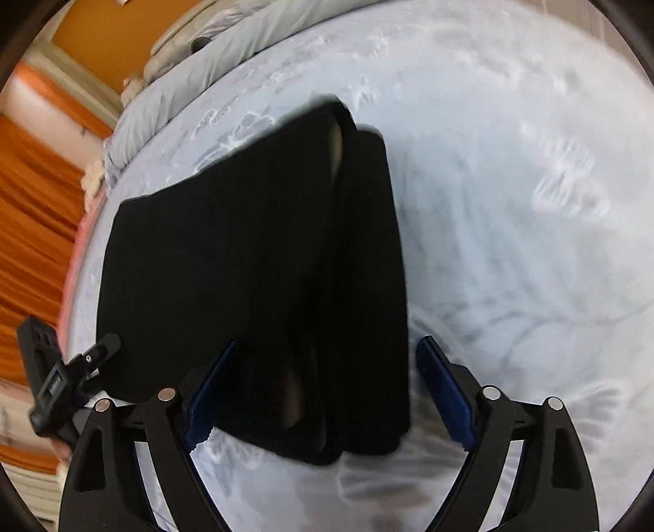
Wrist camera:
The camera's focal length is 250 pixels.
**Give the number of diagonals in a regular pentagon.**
Five

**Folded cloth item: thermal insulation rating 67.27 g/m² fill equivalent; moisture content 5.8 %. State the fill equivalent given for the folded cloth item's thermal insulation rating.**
67.27 g/m²

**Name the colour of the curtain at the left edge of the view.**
Orange

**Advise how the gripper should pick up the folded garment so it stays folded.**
Pinch all the layers together firmly

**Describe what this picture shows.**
A gripper reaches over a folded piece of dark clothing lying on a pale patterned bedspread, with orange curtains in the background.

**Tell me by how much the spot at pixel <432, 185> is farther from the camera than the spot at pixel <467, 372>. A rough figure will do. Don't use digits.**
fifty-four millimetres

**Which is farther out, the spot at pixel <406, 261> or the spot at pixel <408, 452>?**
the spot at pixel <406, 261>

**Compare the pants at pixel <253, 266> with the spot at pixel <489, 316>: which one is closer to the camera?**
the spot at pixel <489, 316>

